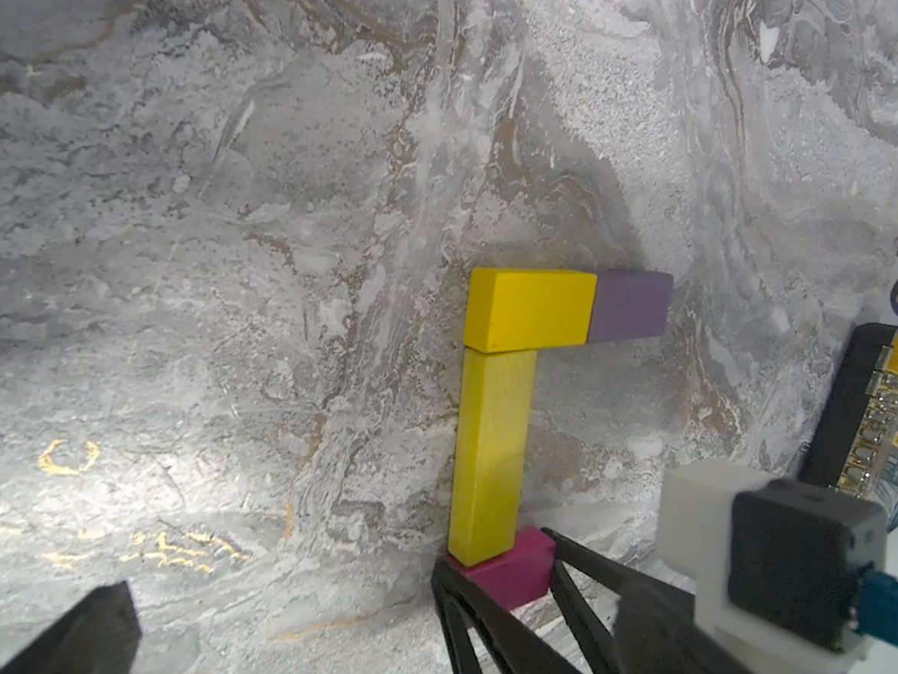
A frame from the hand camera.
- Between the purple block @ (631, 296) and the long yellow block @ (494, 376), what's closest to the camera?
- The long yellow block
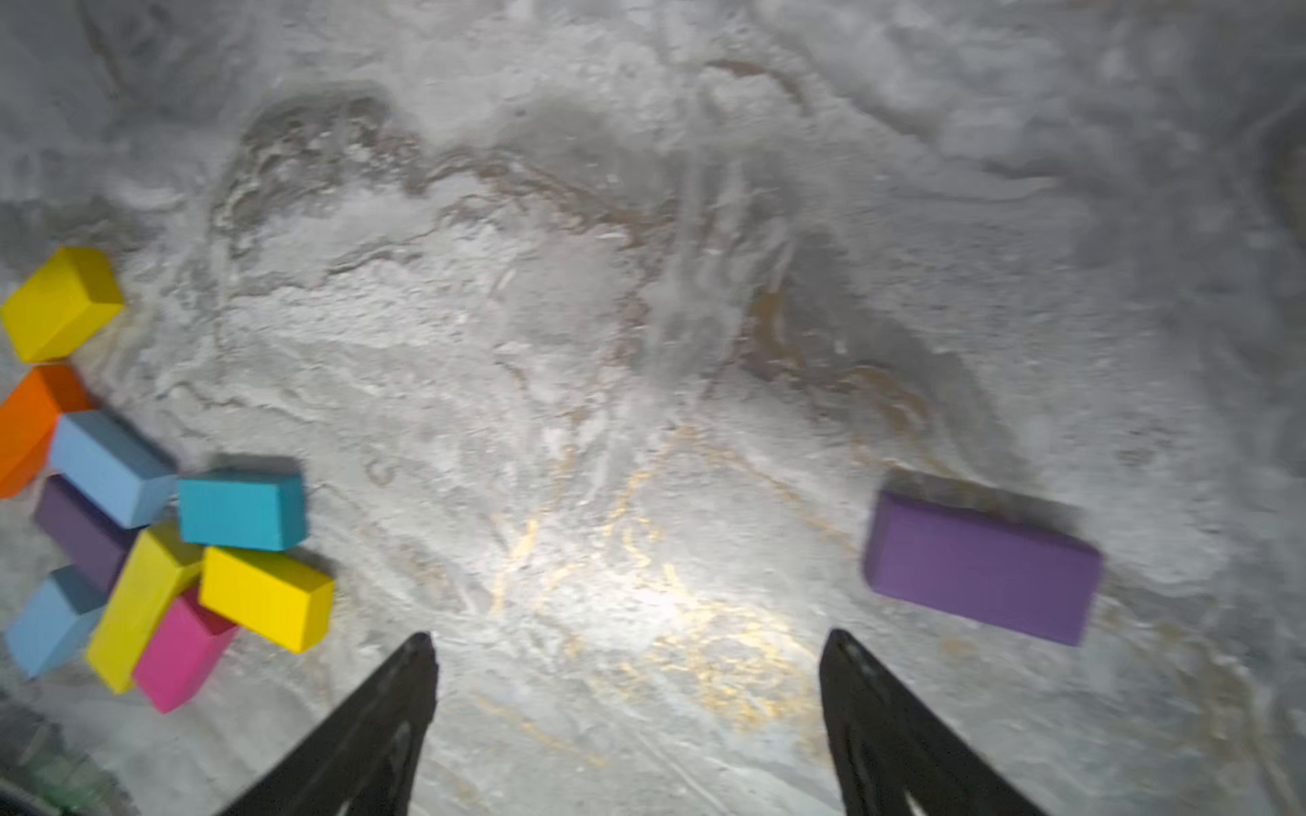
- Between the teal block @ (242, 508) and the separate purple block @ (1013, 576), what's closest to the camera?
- The separate purple block
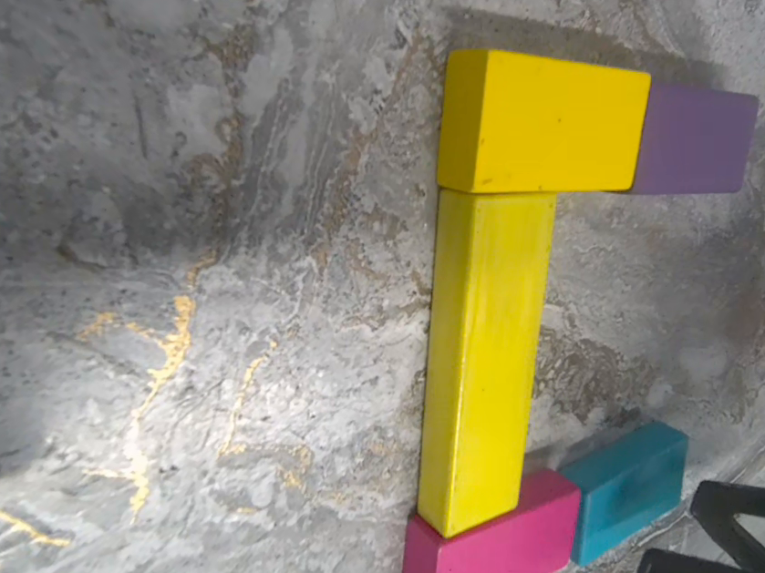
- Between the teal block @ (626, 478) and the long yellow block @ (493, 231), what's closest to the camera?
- The long yellow block
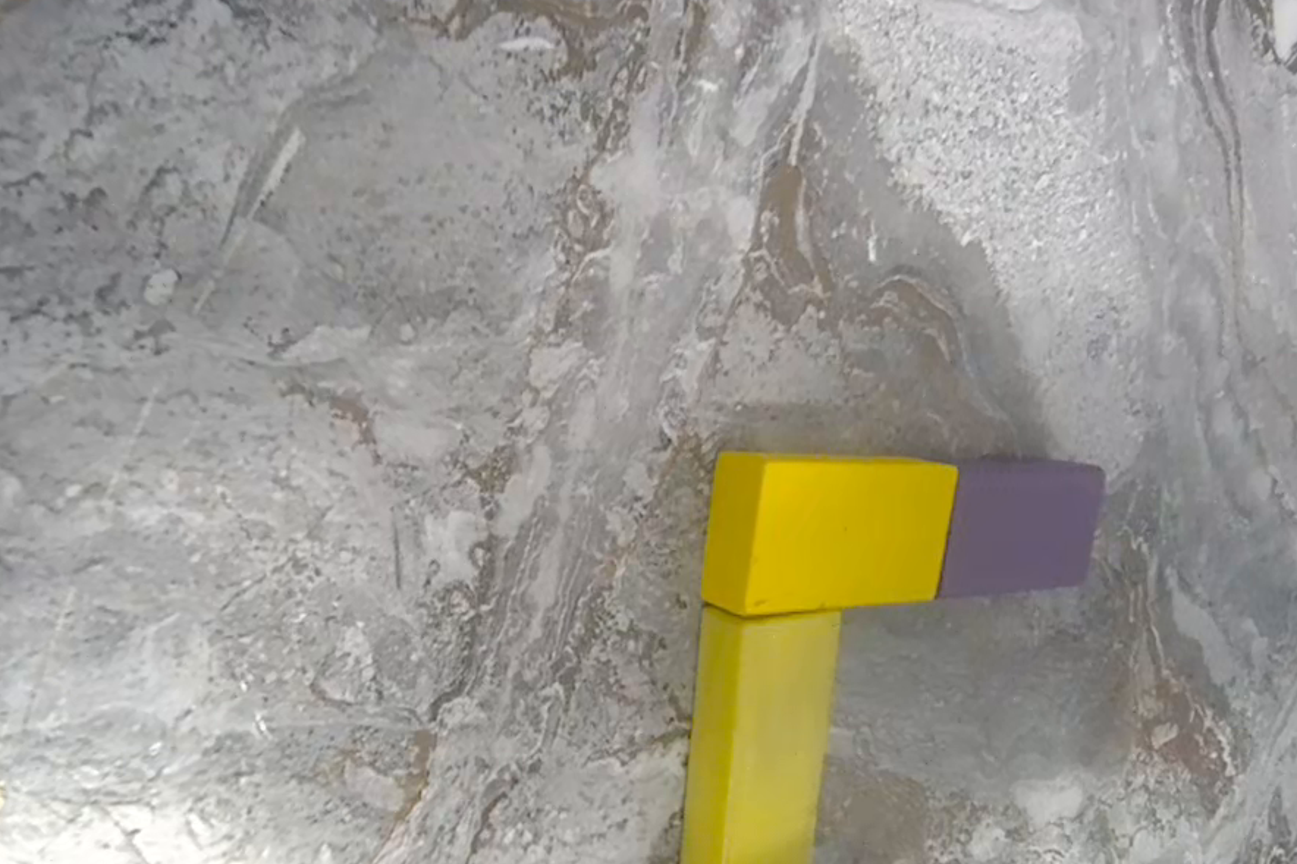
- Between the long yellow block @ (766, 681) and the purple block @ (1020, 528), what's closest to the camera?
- The long yellow block
